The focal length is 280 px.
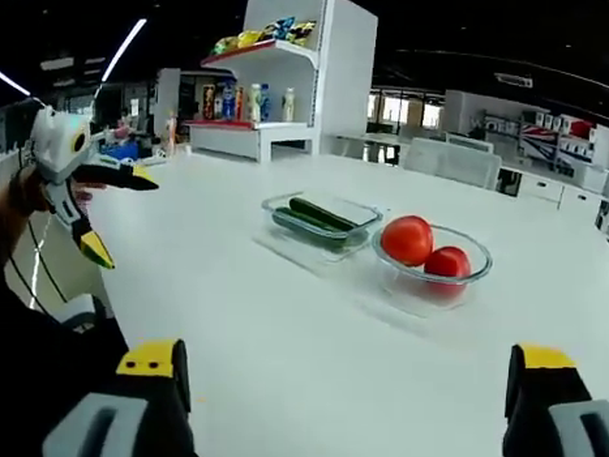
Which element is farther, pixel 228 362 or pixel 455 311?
pixel 455 311

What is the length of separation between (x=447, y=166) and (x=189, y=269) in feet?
3.692

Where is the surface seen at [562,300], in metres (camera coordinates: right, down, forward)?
(0.409, 0.128, 0.286)

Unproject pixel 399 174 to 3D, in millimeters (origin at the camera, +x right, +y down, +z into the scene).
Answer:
(395, -227, 1086)

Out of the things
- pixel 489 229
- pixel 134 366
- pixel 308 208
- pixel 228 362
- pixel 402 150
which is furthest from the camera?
pixel 402 150

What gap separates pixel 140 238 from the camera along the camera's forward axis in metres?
0.477

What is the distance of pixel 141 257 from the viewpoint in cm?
41.1

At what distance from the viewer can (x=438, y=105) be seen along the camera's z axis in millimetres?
5897

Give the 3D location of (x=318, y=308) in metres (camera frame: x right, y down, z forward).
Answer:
(0.016, 0.098, 0.328)

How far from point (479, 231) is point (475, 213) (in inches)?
5.85

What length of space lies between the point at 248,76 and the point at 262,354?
1.616 metres

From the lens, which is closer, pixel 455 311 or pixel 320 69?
pixel 455 311

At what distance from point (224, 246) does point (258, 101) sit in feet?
2.923

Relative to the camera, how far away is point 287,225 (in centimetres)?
52.1

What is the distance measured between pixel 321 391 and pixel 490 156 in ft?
3.766

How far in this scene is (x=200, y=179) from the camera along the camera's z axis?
35.12 inches

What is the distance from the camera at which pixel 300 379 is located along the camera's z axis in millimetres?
230

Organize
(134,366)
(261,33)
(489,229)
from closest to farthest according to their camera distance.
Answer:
(134,366) → (489,229) → (261,33)

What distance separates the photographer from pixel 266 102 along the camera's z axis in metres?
1.400

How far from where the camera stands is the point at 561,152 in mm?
4912

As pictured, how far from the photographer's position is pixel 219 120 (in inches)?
51.06

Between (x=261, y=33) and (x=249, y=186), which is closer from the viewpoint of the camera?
(x=249, y=186)

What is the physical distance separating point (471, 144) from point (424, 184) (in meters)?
1.352
